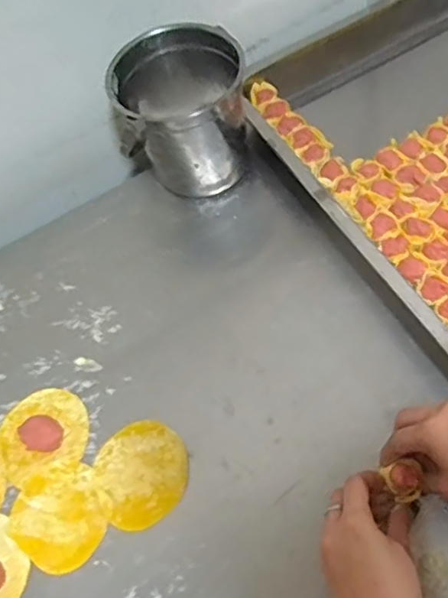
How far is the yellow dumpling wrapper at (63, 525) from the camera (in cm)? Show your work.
Opposite edges: (57, 464), (57, 575)
Actual size: about 9.5 cm
Size in pixels = 575 - 464 = 111 px
Focal length: about 600 px
Depth = focal length * actual size / size in pixels = 600 * 9.5 / 111 = 51.4 cm
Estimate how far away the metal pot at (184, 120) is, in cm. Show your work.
Opposite edges: (181, 23), (181, 196)
Actual size: about 18.6 cm
Size in pixels = 196 - 23 = 173 px
Depth = focal length * actual size / size in pixels = 600 * 18.6 / 173 = 64.5 cm
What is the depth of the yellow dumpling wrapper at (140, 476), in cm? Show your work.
Opposite edges: (139, 421), (139, 531)
Actual size: about 9.6 cm
Size in pixels = 531 - 421 = 110 px
Depth = focal length * actual size / size in pixels = 600 * 9.6 / 110 = 52.4 cm
